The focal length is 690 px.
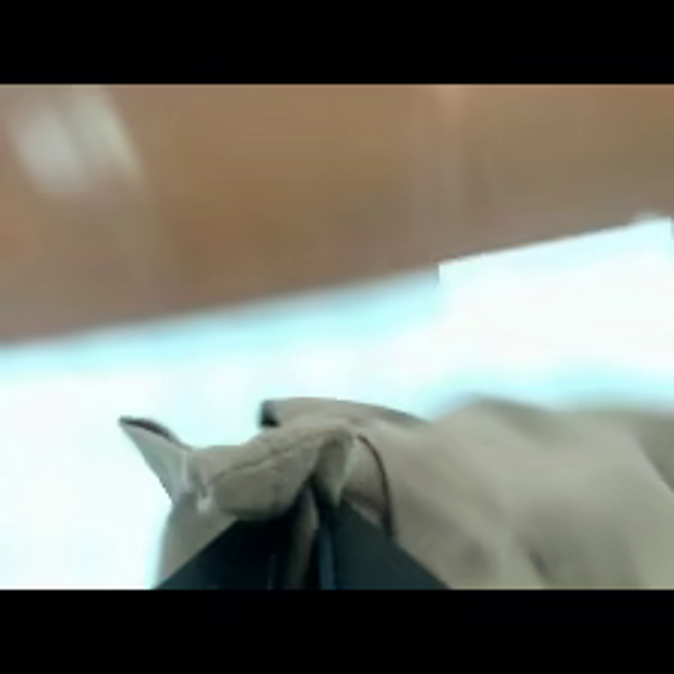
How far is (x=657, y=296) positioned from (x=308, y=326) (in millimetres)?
272

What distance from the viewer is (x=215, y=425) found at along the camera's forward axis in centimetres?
55.2

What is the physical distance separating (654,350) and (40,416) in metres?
0.489

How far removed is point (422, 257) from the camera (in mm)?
585

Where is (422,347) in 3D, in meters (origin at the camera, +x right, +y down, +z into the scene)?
(0.103, -0.021, 0.548)

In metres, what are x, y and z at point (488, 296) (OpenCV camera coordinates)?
(0.158, -0.063, 0.557)

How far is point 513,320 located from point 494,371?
0.154 ft

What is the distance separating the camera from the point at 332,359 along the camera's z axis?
21.96 inches

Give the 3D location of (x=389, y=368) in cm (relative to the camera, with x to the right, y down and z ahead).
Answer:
(7.7, -0.5, 54.6)

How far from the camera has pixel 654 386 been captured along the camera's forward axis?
1.655ft

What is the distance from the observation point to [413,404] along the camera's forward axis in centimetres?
52.8

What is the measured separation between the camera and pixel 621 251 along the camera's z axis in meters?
0.556

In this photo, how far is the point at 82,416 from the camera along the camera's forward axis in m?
0.574

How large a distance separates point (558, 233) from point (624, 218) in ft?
0.175

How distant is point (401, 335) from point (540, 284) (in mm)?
118

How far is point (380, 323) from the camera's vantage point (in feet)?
1.847

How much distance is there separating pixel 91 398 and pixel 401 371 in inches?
10.14

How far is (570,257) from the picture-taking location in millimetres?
560
